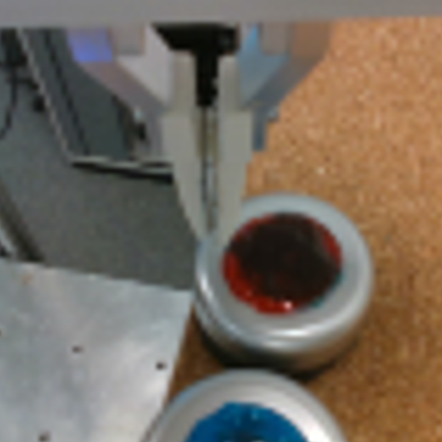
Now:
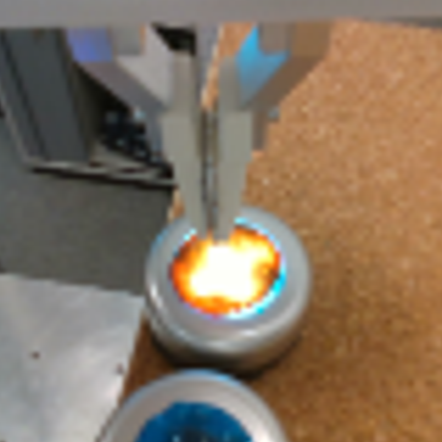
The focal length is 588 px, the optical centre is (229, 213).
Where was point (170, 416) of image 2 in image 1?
[222, 418]
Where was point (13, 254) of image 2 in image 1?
[56, 249]
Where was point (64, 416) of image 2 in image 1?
[105, 411]
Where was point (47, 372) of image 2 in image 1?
[88, 365]
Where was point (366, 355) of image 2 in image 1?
[431, 358]
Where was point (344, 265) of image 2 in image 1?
[405, 261]
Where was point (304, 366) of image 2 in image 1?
[363, 368]
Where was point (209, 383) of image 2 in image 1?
[264, 383]
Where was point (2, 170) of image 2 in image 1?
[47, 166]
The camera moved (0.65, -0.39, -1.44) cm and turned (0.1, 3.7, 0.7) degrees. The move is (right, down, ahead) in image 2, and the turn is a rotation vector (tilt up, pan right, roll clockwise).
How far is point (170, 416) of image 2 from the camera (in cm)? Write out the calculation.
Same point in image 1: (222, 418)
Lens distortion: small
Without the rotation = (222, 418) rotated by (-0.1, -3.7, -0.7) degrees = (186, 420)
Shift in x = 186 - 170 = 16 px
Pixels from centre = 186 - 229 = -43 px
Depth = (focal length * move right - pixels from centre * move ahead) / shift = (588 * 0.65 - (-43) * (-1.44)) / 16 = (382.2 - 61.92) / 16 = 320.28 / 16 = 20.0 cm
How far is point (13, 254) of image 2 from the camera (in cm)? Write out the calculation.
Same point in image 1: (56, 249)
Lens distortion: small
Without the rotation = (56, 249) rotated by (-0.1, -3.7, -0.7) degrees = (14, 253)
Shift in x = 14 - 13 = 1 px, too small to triangulate
Depth ~ 179.3 cm
